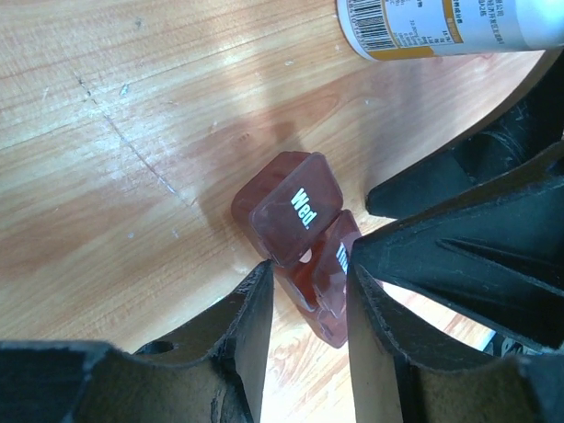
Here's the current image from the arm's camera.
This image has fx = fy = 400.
The axial distance from the jaws to the white bottle near (397, 29) is 75 mm.
Aligning the TCP with the white bottle near (397, 29) requires a shift to the right.
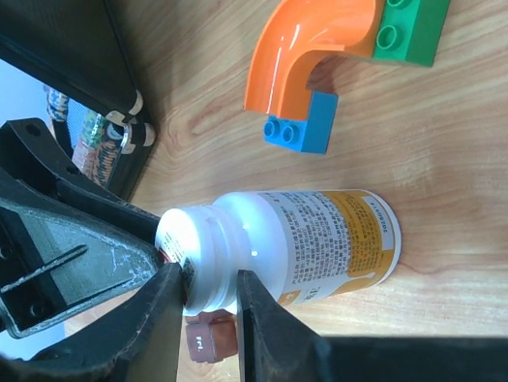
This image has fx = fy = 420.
The axial distance from the jaws to the pill bottle near (314, 238) is 18 mm.
Aligning the TCP with the pill bottle near (314, 238) requires a shift to the right.
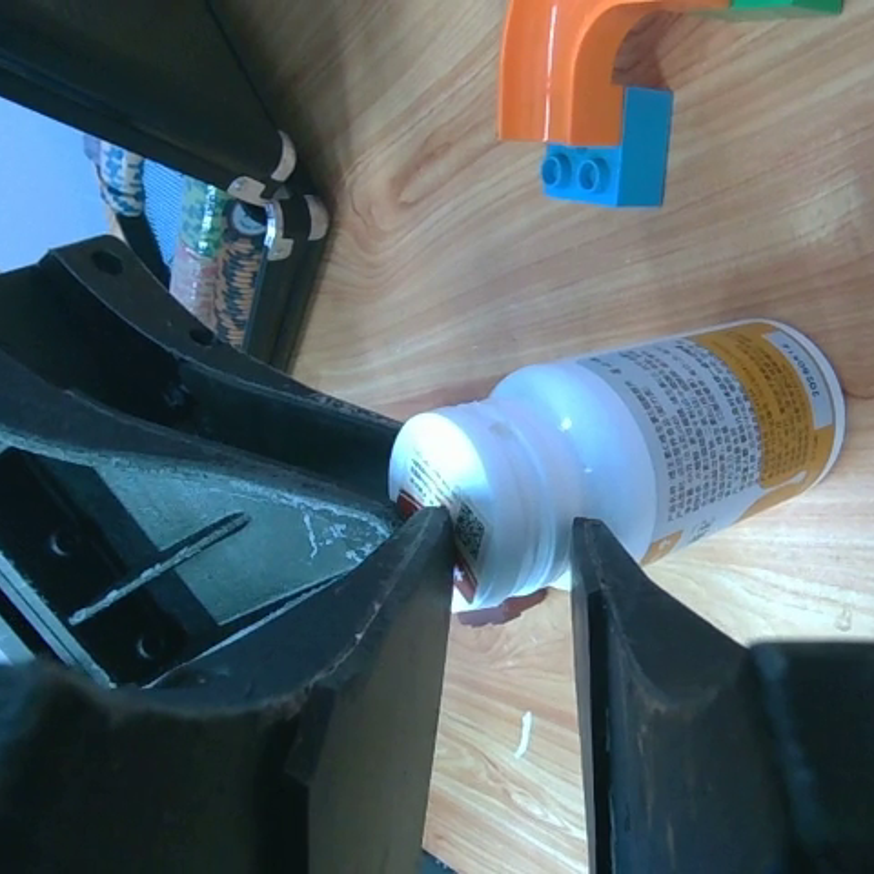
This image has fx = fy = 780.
The axial distance from the jaws to the pill bottle near (665, 436) is 19 mm.
Aligning the TCP with the pill bottle near (665, 436) requires a shift to the right.
